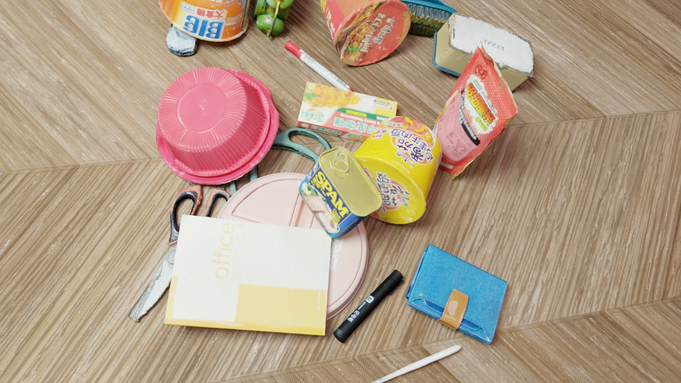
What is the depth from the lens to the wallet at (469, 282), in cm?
71.1
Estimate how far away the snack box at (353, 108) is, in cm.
80.3
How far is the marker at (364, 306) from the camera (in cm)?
69.3
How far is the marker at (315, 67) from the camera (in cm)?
83.5
